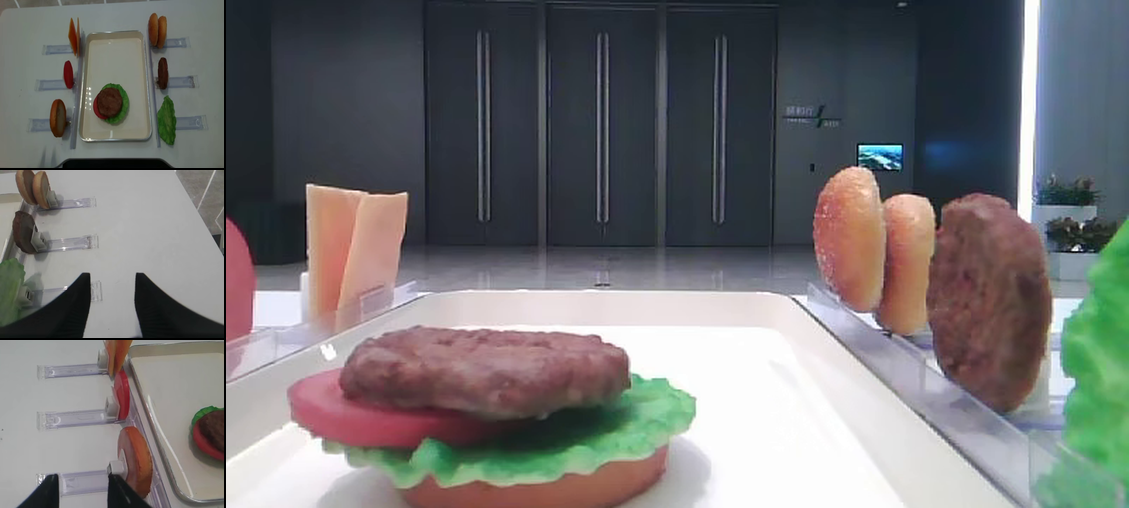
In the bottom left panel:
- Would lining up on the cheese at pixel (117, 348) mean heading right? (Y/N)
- Y
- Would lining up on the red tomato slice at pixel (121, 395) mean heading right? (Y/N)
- Y
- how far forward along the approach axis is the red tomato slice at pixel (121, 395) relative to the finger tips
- 25.2 cm
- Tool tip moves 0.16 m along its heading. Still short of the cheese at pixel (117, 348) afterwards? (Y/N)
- Y
